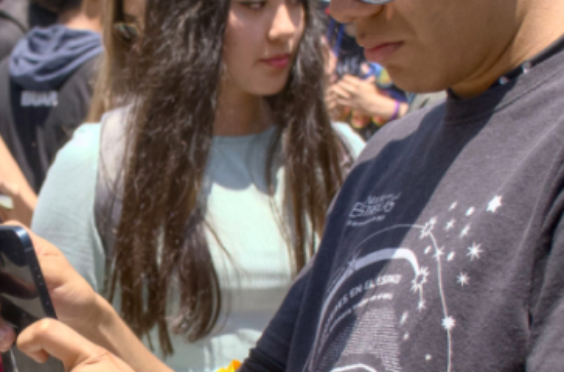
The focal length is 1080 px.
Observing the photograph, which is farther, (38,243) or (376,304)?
(38,243)

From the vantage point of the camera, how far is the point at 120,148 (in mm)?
2372

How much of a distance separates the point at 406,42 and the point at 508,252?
11.7 inches

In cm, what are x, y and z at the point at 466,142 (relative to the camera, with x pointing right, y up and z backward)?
(22, 5, -133)

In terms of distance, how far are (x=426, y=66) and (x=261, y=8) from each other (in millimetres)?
1119

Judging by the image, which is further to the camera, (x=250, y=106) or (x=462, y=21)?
(x=250, y=106)

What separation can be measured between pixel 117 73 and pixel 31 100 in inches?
63.1

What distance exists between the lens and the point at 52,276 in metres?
1.57

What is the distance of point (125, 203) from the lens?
90.1 inches

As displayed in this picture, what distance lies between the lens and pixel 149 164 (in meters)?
2.30

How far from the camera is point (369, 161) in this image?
5.21 feet

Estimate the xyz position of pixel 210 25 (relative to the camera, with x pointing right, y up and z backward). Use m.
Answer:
(-0.16, 0.35, -2.37)

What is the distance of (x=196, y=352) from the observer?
2289 mm

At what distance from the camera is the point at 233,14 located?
238 cm

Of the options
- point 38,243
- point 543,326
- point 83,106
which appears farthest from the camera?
point 83,106

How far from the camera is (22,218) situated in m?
3.46

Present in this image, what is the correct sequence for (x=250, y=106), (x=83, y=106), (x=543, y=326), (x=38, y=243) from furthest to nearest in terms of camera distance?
(x=83, y=106)
(x=250, y=106)
(x=38, y=243)
(x=543, y=326)

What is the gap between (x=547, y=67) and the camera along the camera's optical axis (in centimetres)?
128

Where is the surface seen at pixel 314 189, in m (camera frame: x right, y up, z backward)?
(0.07, -0.01, -2.42)

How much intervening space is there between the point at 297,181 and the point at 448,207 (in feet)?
3.78

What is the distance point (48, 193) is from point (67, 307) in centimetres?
81

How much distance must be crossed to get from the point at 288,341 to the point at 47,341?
0.46 m

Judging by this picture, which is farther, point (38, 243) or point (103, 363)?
point (38, 243)
